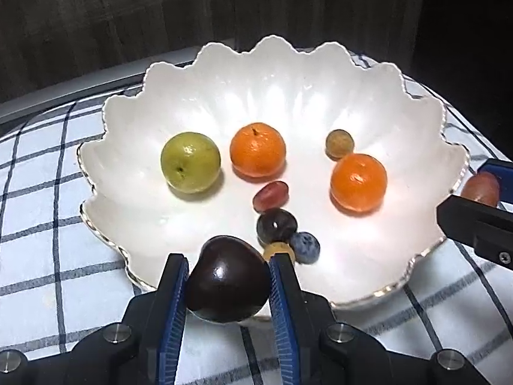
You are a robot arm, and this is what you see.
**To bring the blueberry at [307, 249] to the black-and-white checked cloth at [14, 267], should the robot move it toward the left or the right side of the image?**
Left

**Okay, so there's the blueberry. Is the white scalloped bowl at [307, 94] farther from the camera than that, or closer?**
Farther

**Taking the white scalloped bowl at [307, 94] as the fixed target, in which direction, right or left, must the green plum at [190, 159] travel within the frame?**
Right

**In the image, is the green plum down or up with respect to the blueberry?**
Up

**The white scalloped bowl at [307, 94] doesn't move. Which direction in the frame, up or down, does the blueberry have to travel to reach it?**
Up

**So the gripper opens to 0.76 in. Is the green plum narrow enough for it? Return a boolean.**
False

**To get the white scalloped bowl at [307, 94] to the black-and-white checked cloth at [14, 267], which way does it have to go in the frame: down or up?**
Down

